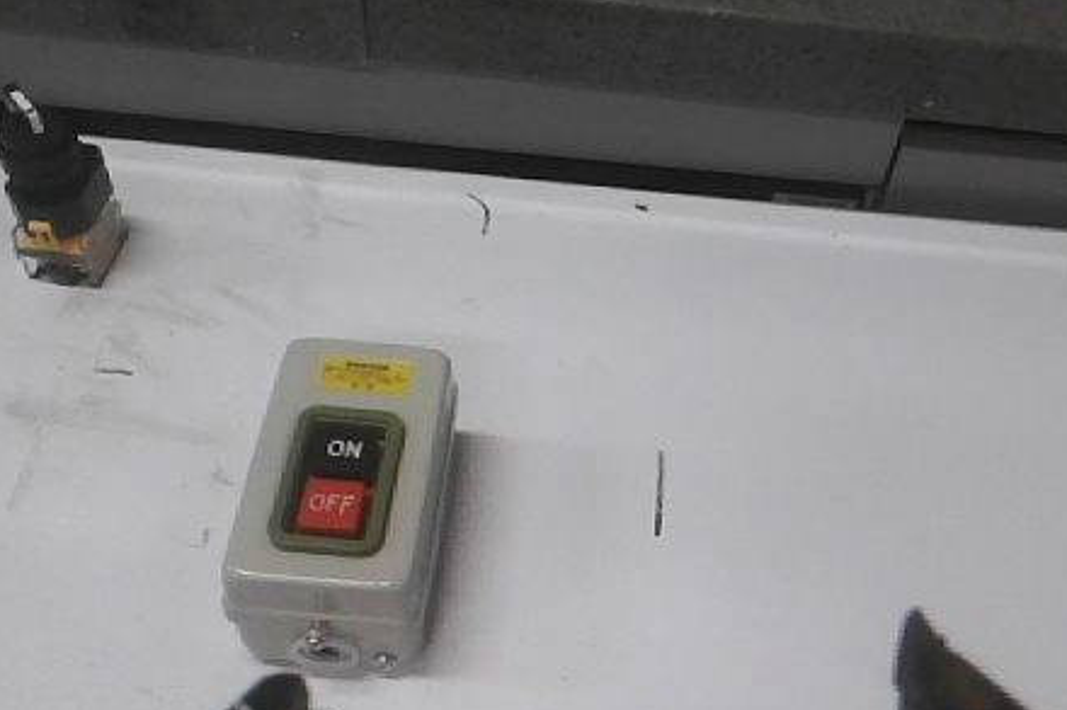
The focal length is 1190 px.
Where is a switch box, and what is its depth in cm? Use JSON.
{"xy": [335, 539], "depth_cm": 34.3}
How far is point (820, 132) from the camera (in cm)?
50.8
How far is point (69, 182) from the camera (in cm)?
44.0
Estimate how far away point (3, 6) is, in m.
0.473
